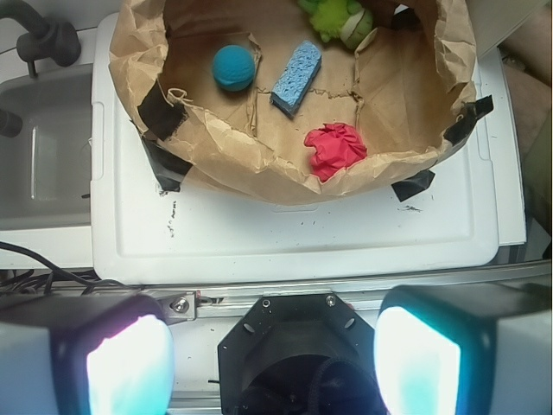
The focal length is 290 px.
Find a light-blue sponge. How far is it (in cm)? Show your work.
Location: (302, 68)
Opposite edges: (280, 108), (313, 45)
Span in the image = √((313 - 280)² + (108 - 45)²) = 71 px
True span ≈ 7.0 cm
Distance from the camera = focal length × true span / span in the image = 290 × 7.0 / 71 = 28.6 cm
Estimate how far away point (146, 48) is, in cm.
19.3
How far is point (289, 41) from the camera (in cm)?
29.2
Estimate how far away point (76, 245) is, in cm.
30.0
